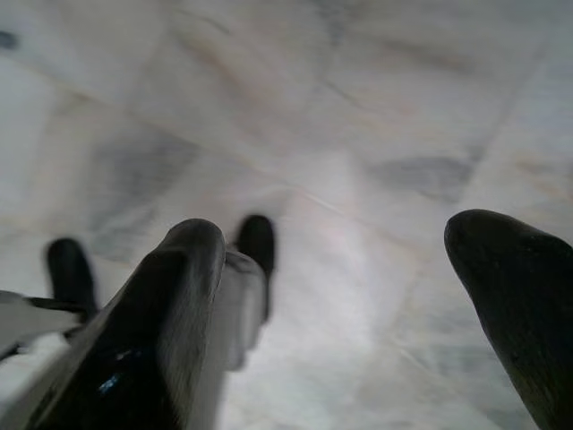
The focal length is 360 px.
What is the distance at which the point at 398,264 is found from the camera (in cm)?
62.0

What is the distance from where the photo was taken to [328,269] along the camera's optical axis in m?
0.619

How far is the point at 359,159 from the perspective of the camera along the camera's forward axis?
61.6 centimetres

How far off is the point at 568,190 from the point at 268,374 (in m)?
0.622

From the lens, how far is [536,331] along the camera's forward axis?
0.065 metres

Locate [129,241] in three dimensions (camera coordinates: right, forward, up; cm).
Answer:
(-26.9, 61.6, -5.6)

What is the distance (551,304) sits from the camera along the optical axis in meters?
0.062

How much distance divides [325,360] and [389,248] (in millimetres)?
225

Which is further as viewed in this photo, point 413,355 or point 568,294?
point 413,355

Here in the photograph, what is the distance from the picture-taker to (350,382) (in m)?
0.627

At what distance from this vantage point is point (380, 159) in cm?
61.7

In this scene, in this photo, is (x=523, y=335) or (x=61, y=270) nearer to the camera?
(x=523, y=335)

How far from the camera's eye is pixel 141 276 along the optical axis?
0.067m

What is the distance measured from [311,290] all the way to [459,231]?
54.5cm

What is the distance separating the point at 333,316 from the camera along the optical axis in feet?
2.040

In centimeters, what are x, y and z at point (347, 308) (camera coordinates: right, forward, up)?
(10.7, 62.1, -17.2)

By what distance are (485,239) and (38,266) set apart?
28.33 inches

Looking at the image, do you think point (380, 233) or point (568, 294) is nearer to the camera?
point (568, 294)

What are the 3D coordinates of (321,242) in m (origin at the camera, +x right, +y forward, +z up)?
(0.061, 0.618, -0.057)
